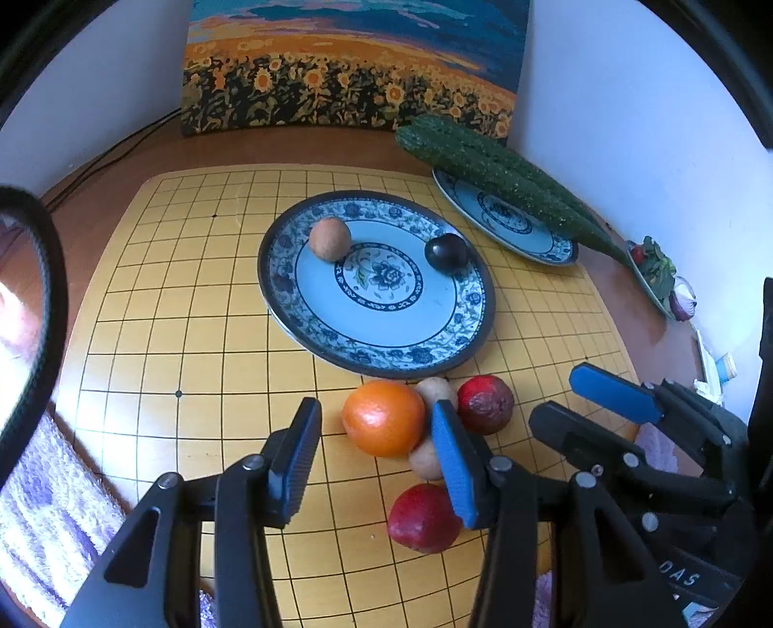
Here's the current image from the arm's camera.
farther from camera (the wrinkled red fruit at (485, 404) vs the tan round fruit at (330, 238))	tan round fruit
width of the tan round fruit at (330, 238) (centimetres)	2.7
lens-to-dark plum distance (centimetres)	18.0
